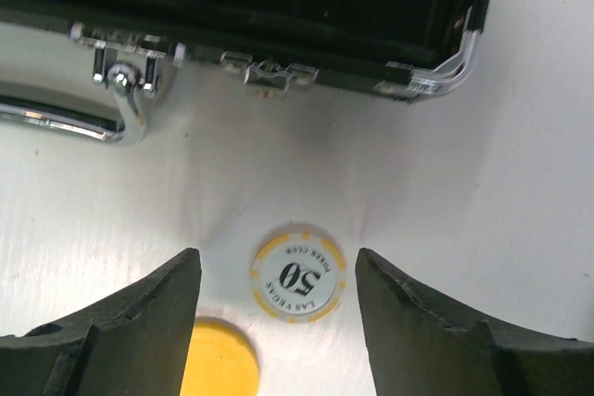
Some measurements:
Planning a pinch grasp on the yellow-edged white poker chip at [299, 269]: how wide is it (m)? Roughly 0.040 m.
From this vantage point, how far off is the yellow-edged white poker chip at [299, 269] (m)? Roughly 0.160 m.
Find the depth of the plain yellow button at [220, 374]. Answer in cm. Roughly 16.2 cm.
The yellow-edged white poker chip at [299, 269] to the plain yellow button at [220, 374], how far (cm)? Roughly 5.6 cm.
